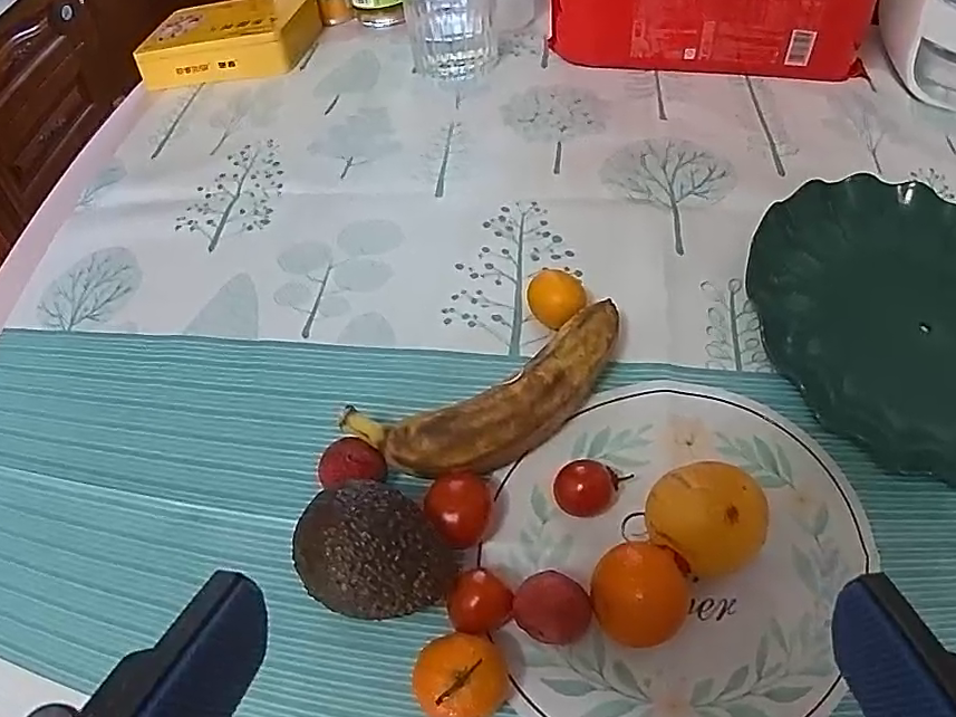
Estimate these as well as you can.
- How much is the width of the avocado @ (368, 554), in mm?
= 67
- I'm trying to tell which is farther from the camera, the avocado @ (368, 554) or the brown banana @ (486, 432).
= brown banana
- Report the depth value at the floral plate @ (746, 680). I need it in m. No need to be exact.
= 0.28
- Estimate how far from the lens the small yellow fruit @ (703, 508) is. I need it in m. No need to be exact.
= 0.28
